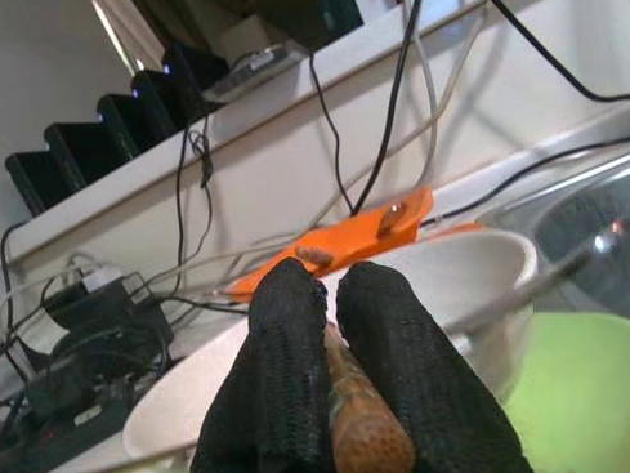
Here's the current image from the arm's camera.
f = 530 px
1. Checking: how far is the sticks @ (358, 414) from my camera right now? In meters, please. Roughly is fine. Digits only.
0.06
2. What's the extra depth of the spot at pixel (536, 205) beyond the spot at pixel (421, 406)? In meters, please. Roughly is fine. Digits only.
0.42
3. Need to know how much deeper the spot at pixel (40, 173) is than the spot at pixel (233, 328). In meters, please. Roughly is fine. Digits only.
0.49
4. how far away is the spot at pixel (496, 224) from the camera in this shot
In meters, please. Roughly is fine. Digits only.
0.49
5. please estimate depth for the spot at pixel (320, 112)
In meters, please. Roughly is fine. Digits only.
0.62
6. How far does the camera sit from the spot at pixel (156, 107)? In meters, please. Roughly is fine. Digits only.
0.70
